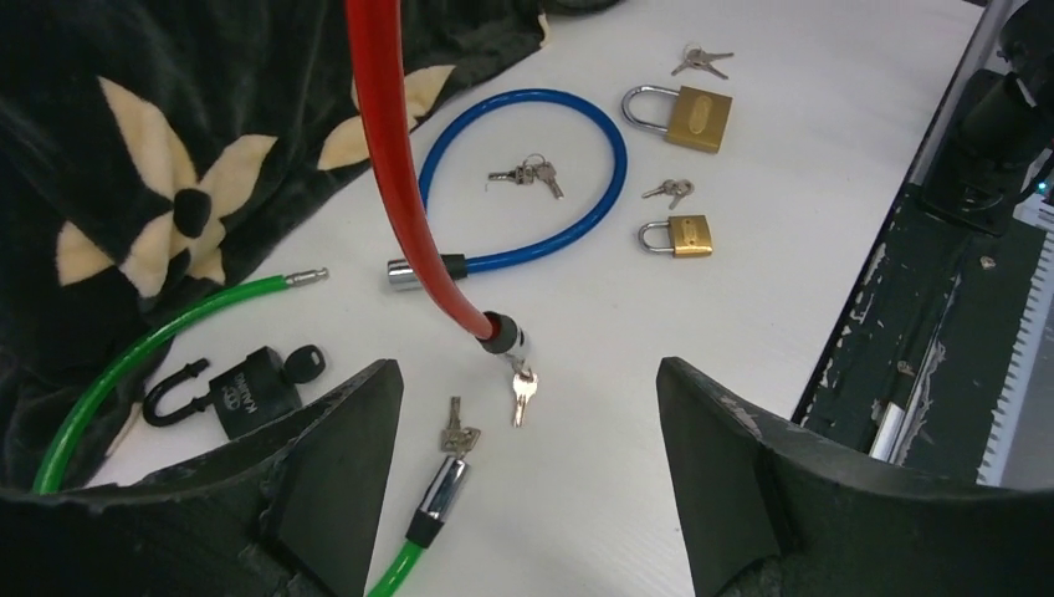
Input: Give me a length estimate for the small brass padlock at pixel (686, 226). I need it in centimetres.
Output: 5.9 centimetres end to end.
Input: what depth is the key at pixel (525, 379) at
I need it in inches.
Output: I'd estimate 15.6 inches.
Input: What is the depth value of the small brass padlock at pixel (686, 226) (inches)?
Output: Its depth is about 17.5 inches.
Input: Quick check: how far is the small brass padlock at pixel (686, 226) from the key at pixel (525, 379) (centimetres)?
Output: Roughly 18.5 centimetres.
